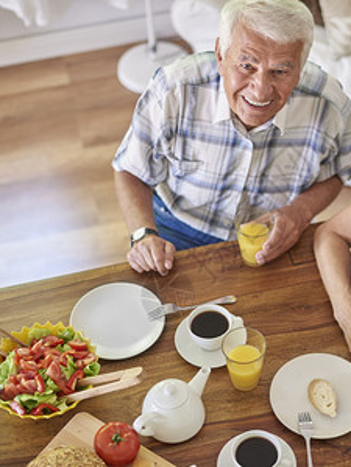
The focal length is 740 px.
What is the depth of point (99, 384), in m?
1.458
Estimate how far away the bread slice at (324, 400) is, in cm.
152.5
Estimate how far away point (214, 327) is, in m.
1.637
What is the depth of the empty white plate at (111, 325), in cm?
168.6
